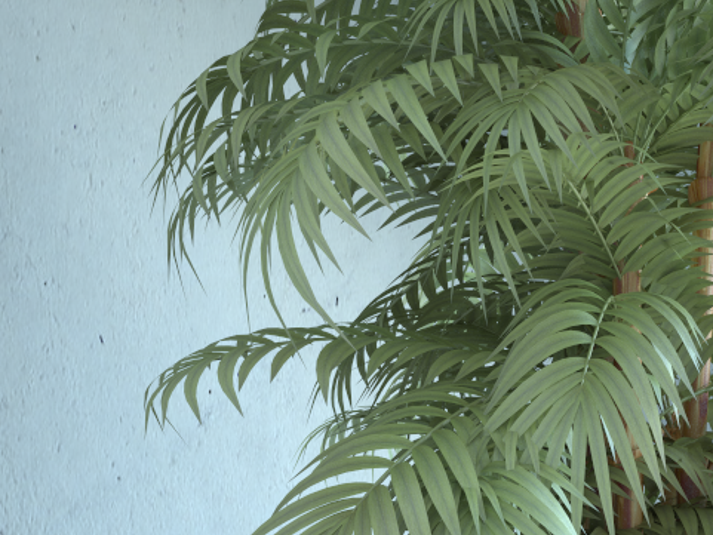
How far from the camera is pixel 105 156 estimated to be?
2131mm

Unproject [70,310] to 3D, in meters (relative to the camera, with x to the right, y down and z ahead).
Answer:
(-0.45, 0.07, 2.07)

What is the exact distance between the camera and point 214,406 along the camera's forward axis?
86.7 inches

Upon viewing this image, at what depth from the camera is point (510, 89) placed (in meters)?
1.12

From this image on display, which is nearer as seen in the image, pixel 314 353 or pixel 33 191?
pixel 33 191

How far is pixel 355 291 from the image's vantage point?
2.39 m

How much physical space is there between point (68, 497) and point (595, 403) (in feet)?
4.18

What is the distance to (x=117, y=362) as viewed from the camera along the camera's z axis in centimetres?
211

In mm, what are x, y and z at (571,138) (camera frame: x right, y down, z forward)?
(161, -96, 997)

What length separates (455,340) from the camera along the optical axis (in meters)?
1.20

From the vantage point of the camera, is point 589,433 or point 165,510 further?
point 165,510

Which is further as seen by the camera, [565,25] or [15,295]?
[15,295]

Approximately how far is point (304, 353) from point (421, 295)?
2.57 feet

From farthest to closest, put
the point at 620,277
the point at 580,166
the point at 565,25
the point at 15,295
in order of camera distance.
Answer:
the point at 15,295 → the point at 565,25 → the point at 620,277 → the point at 580,166

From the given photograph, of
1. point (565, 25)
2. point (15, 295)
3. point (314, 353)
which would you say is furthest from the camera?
point (314, 353)

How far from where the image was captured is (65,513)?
6.68ft

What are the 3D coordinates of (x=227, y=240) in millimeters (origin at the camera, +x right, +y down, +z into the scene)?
(-220, -45, 2245)

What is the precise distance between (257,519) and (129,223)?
0.55 meters

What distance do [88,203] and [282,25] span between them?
82 cm

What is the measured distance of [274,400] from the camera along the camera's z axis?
2271 millimetres

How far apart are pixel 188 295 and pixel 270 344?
1095mm

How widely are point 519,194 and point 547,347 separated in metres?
0.15

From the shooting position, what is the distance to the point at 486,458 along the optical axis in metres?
0.97
